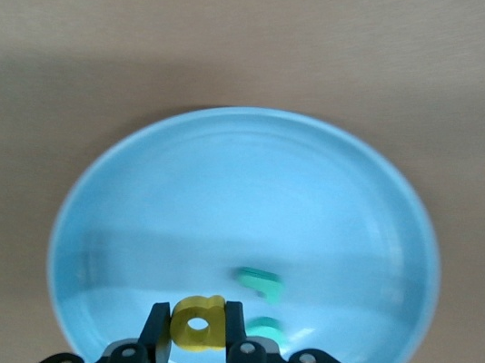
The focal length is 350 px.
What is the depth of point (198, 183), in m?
0.18
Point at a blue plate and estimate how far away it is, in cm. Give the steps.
Location: (213, 192)
Edge pixels: (55, 226), (437, 256)
Size in the image = sqrt((437 - 55)^2 + (256 - 226)^2) = 383 px
True size ≈ 18.6 cm
Depth = focal length * true size / size in the image = 350 * 18.6 / 383 = 17.0 cm
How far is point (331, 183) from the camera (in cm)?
17.8
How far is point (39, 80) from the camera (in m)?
0.17
